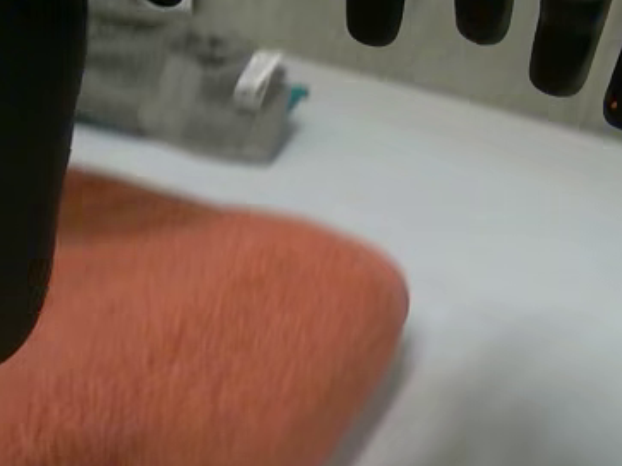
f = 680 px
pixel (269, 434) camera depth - 7 inches
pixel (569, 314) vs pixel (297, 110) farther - pixel (297, 110)
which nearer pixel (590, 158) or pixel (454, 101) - pixel (590, 158)
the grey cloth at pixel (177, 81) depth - 21 inches
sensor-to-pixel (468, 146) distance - 22 inches
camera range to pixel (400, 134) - 23 inches
